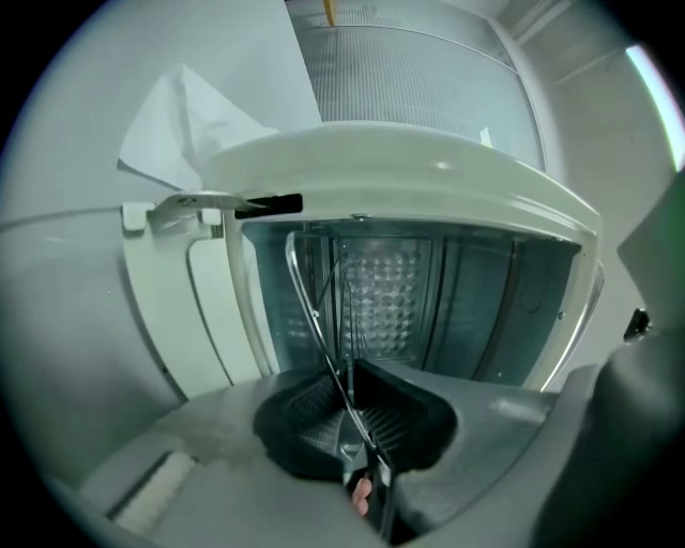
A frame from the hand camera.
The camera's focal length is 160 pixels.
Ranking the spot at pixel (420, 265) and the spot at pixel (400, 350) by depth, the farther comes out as the spot at pixel (400, 350).
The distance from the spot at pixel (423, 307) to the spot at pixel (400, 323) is 0.058m.
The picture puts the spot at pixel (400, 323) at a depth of 0.326m.
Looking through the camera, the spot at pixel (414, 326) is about 0.326m away.
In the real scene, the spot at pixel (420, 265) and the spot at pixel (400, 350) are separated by 0.201m, point to point.
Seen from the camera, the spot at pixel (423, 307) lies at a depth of 0.306m.
